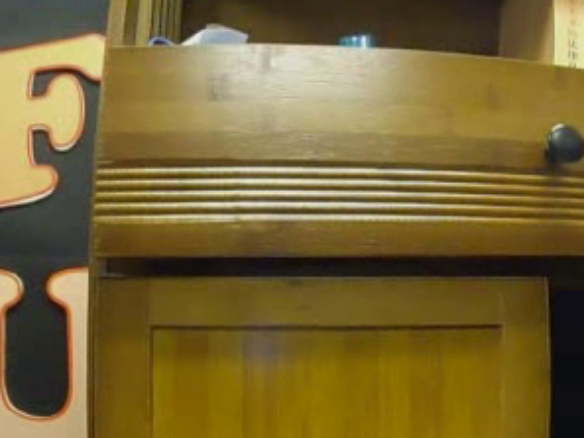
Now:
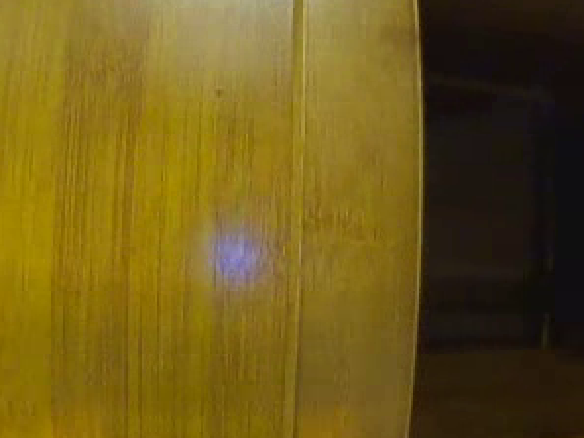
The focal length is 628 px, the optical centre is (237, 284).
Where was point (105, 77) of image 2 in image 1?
[431, 398]
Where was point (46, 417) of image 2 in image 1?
out of view
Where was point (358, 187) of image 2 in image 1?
[524, 433]
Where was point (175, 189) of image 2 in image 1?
out of view
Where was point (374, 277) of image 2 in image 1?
out of view
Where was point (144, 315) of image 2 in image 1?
out of view
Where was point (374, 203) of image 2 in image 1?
out of view
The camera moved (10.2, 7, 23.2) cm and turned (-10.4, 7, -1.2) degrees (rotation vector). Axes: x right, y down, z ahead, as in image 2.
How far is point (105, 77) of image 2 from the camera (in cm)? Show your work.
Same point in image 1: (431, 398)
Lens distortion: too large to triangulate
Depth by eye ≈ 14.4 cm
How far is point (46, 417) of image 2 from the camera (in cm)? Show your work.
Same point in image 1: out of view, so can't triangulate
Depth by eye ≈ 15.3 cm
